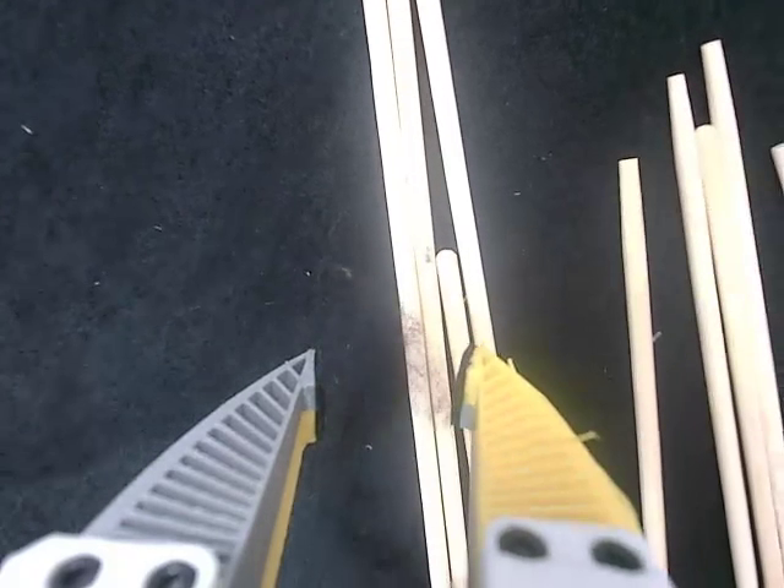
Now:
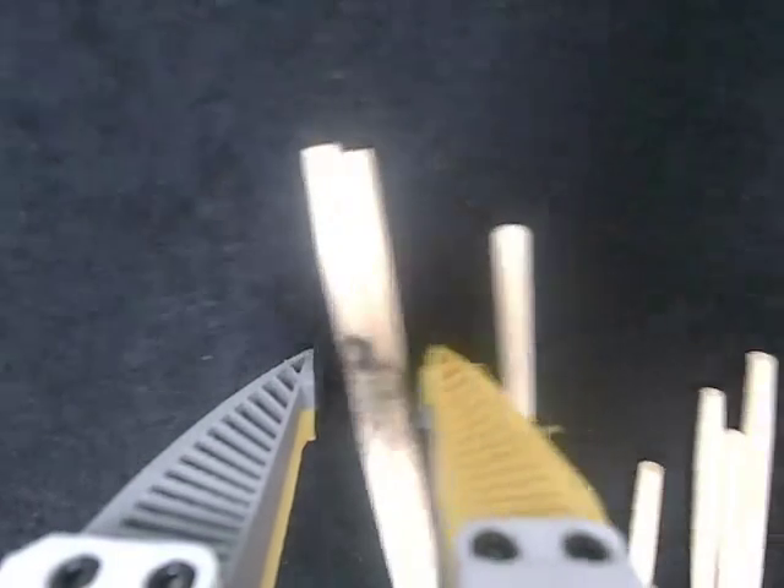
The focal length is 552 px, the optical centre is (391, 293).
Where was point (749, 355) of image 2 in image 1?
[669, 78]
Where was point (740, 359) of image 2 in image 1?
[662, 82]
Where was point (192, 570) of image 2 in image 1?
on the gripper
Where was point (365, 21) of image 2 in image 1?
out of view
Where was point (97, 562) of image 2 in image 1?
on the gripper
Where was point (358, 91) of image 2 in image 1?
out of view
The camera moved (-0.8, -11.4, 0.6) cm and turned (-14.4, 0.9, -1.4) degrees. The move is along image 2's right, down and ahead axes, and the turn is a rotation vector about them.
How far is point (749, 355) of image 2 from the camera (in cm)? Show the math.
Same point in image 1: (669, 78)
Lens distortion: small
Corrected for the turn = (669, 78) rotated by (14.4, -0.9, 1.4) degrees = (705, -92)
Shift in y = -92 - 355 = -447 px
Pixels from centre = -92 - 293 = -385 px
Depth = (focal length · move down - pixels from centre · move ahead) / shift = (552 · (-11.4) - (-385) · 0.6) / (-447) = (-6292.8 - (-231)) / (-447) = -6061.8 / (-447) = 13.6 cm
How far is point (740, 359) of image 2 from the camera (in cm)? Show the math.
Same point in image 1: (662, 82)
Lens distortion: small
Corrected for the turn = (662, 82) rotated by (14.4, -0.9, 1.4) degrees = (696, -87)
Shift in y = -87 - 359 = -446 px
Pixels from centre = -87 - 293 = -380 px
Depth = (focal length · move down - pixels from centre · move ahead) / shift = (552 · (-11.4) - (-380) · 0.6) / (-446) = (-6292.8 - (-228)) / (-446) = -6064.8 / (-446) = 13.6 cm
